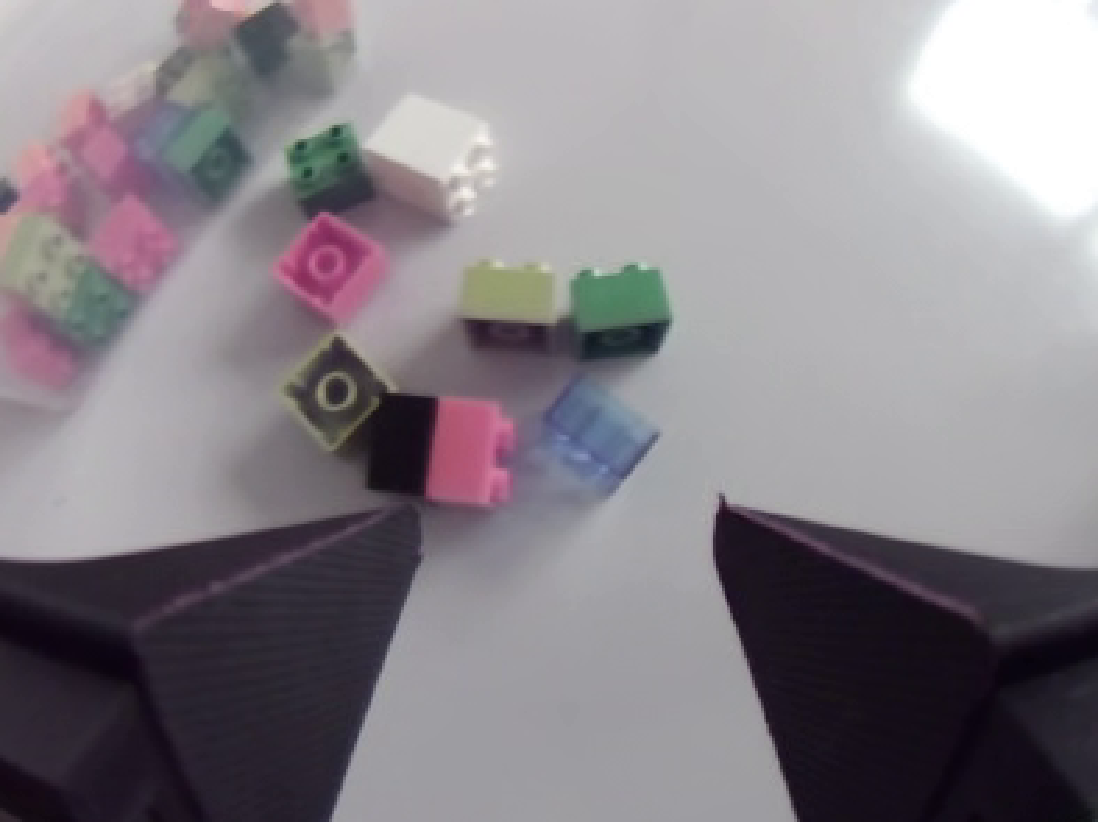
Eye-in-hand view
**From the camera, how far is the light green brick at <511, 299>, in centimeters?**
about 20.4 cm

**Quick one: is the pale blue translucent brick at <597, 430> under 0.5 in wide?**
no

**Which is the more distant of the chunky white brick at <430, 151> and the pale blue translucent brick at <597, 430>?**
the chunky white brick

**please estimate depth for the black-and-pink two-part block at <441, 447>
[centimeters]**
about 18.8 cm

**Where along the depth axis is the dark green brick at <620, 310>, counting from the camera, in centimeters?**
about 20.4 cm

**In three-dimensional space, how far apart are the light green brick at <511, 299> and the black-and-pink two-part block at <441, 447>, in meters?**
about 0.053 m

